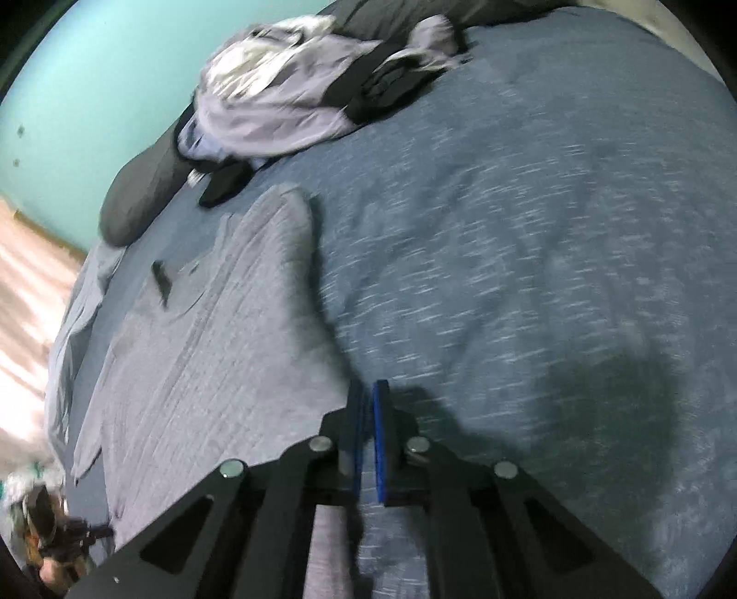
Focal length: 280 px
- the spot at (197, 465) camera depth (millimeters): 161
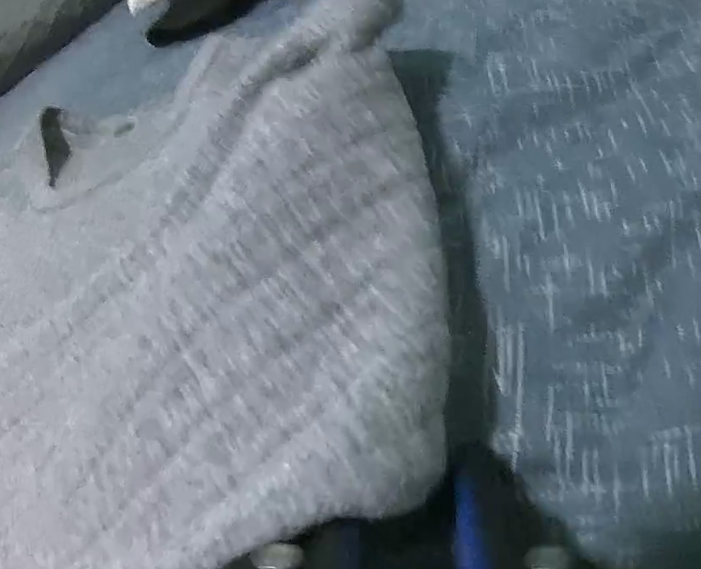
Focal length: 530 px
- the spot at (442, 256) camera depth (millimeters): 149
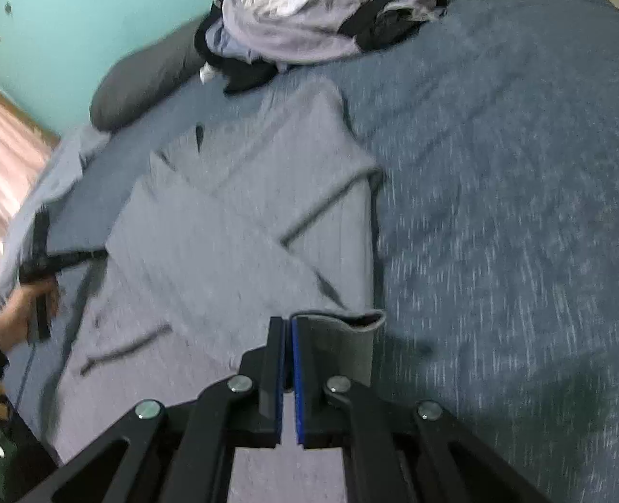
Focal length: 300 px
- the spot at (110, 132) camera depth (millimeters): 1007
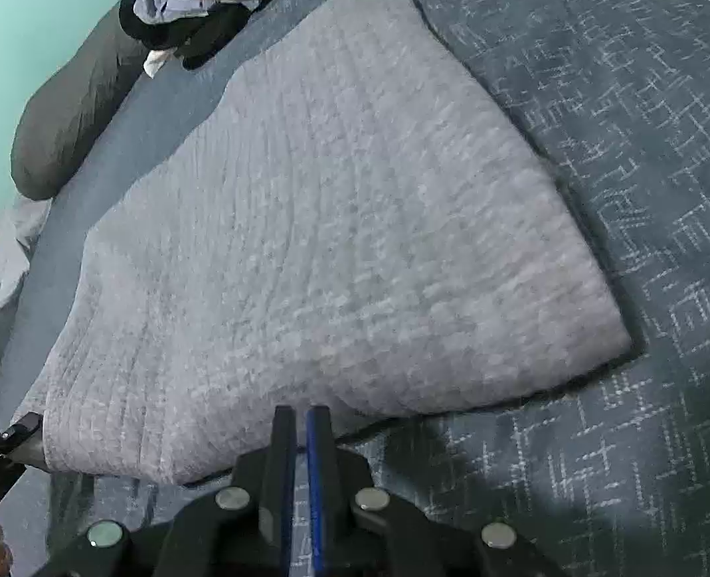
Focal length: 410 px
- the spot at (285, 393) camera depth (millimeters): 140
